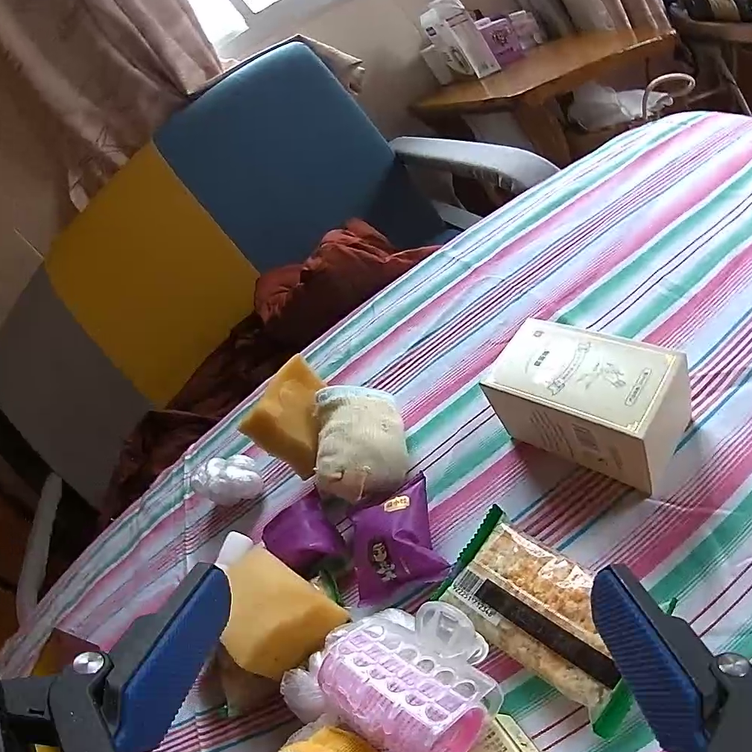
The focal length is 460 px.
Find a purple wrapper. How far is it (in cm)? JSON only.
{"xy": [392, 536], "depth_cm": 23.3}
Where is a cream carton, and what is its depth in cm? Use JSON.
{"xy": [604, 401], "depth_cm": 18.9}
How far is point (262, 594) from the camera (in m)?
0.218
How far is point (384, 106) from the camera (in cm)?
100.3
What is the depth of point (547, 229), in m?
0.375
